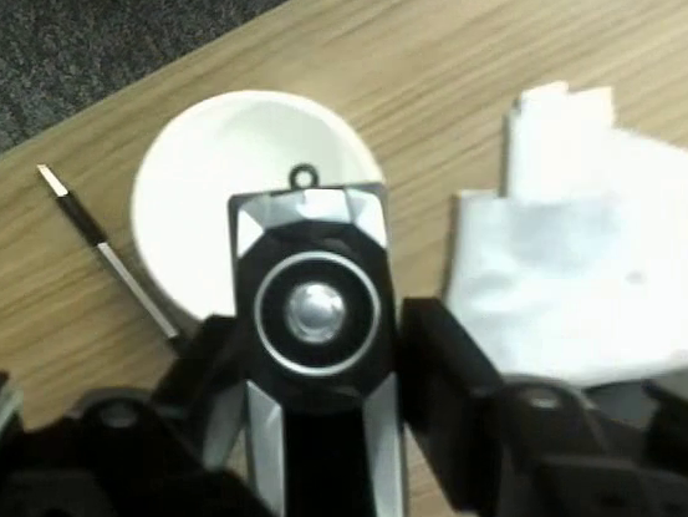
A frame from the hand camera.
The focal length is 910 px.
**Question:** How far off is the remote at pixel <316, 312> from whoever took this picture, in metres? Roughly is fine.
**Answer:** approx. 0.17 m

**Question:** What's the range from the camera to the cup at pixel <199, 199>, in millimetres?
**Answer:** approx. 324 mm

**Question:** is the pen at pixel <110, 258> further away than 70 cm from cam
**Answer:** no

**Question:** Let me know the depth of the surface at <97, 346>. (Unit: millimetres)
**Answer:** approx. 452 mm

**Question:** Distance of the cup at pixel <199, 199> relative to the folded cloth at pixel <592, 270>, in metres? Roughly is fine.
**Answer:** approx. 0.19 m

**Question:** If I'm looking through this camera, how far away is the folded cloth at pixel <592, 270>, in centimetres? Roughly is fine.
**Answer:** approx. 43 cm

